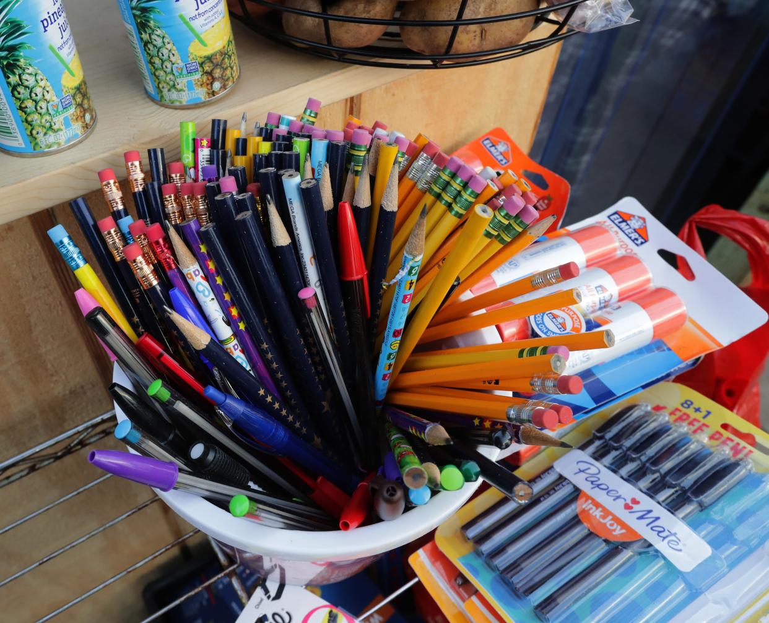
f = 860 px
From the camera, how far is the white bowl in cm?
46.1cm.
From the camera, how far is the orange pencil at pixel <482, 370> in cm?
49.0cm.
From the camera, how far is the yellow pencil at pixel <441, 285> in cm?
50.3cm.
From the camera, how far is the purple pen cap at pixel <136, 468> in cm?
41.2cm.
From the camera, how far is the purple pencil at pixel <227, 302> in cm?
48.9cm.
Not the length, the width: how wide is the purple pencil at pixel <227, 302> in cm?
0.6cm.
